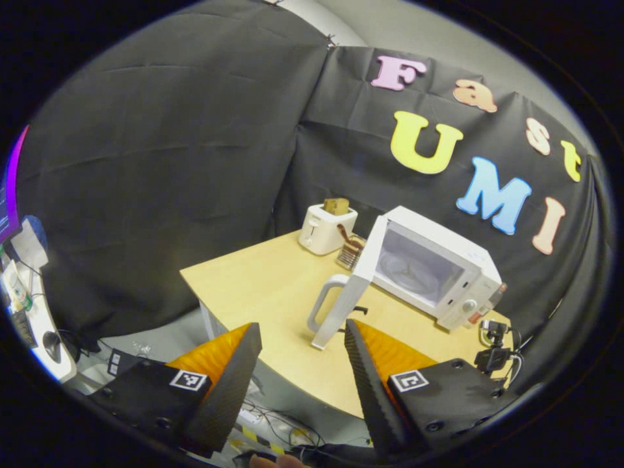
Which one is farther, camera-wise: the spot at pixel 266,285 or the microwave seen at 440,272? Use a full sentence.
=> Checking the spot at pixel 266,285 against the microwave seen at 440,272, the farther from the camera turns out to be the microwave seen at 440,272.
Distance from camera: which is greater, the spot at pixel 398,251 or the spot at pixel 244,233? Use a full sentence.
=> Ranking the spot at pixel 398,251 and the spot at pixel 244,233 by depth, the farther comes out as the spot at pixel 244,233.
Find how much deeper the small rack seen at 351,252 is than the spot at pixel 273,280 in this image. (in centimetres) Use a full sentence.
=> In this image, the small rack seen at 351,252 is behind the spot at pixel 273,280 by roughly 15.1 centimeters.
